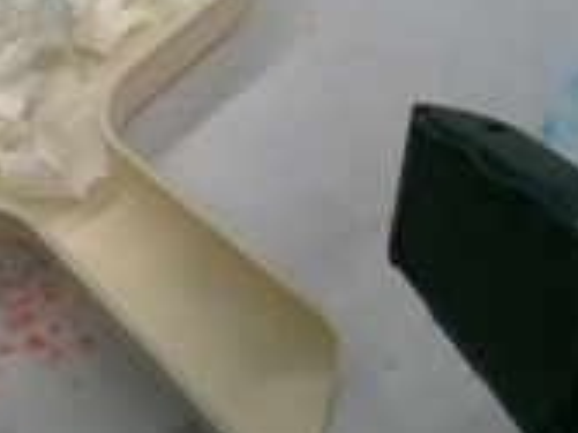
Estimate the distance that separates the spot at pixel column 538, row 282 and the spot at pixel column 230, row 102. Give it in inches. 4.0 inches
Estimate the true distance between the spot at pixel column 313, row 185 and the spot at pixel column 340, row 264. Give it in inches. 0.7 inches
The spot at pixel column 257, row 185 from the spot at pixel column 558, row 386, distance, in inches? 3.5 inches
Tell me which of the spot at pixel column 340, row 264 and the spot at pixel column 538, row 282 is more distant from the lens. the spot at pixel column 340, row 264
